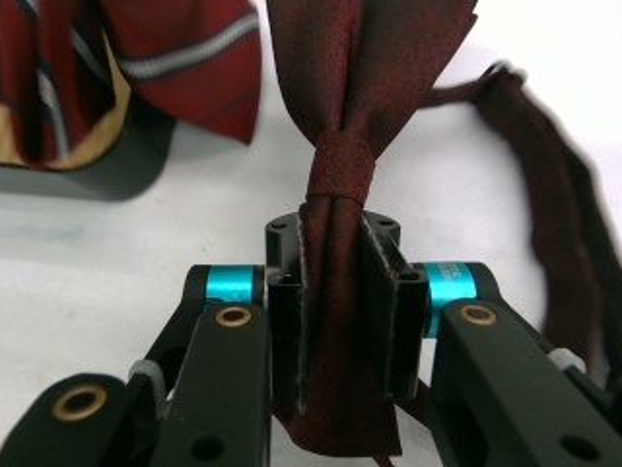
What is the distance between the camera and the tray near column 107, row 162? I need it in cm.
I'd estimate 12.3 centimeters.
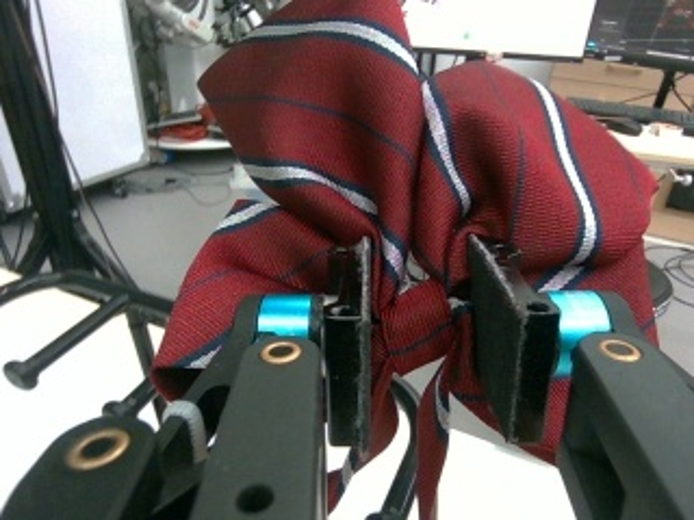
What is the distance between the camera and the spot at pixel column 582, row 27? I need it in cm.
I'd estimate 131.0 centimeters.
